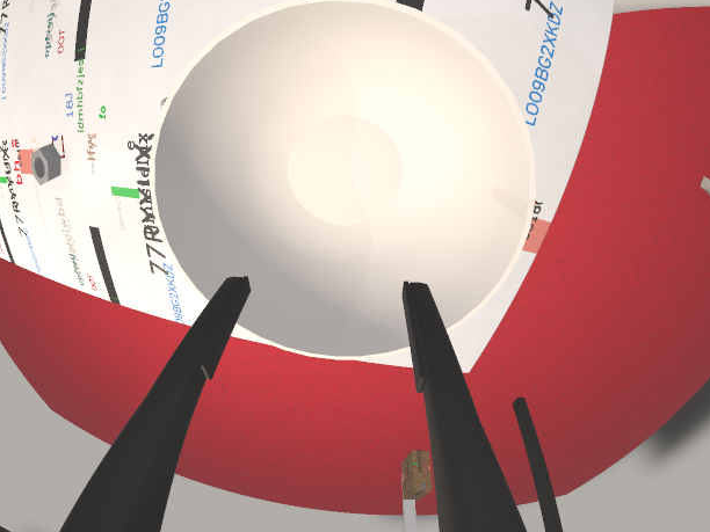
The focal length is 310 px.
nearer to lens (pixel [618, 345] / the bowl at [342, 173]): bowl at [342, 173]
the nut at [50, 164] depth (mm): 165
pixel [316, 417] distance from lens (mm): 1732
